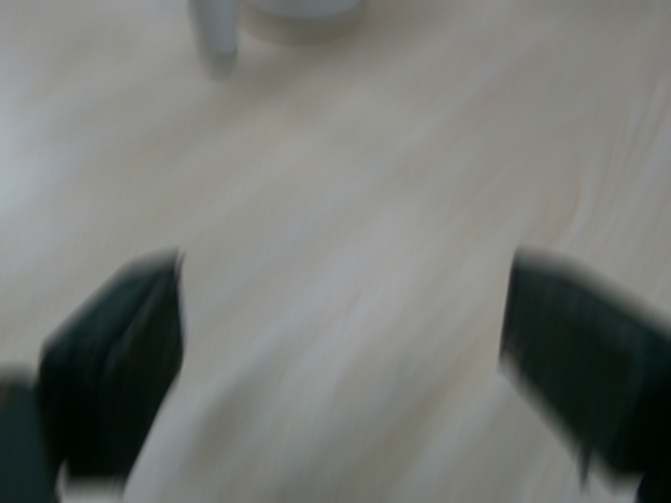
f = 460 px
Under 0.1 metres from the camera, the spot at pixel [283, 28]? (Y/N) N.
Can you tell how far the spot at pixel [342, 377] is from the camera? Somewhere near 0.122 metres.
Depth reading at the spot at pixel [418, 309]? The depth is 0.137 metres.
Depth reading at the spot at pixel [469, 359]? Somewhere near 0.128 metres.
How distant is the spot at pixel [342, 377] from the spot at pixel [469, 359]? About 0.035 metres.
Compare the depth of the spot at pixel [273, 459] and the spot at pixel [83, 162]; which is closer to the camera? The spot at pixel [273, 459] sits closer.
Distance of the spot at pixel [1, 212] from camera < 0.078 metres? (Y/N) N.
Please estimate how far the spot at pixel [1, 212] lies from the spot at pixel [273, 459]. Roughly 0.125 metres in a straight line.
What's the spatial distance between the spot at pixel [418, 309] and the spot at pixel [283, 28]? 0.158 metres
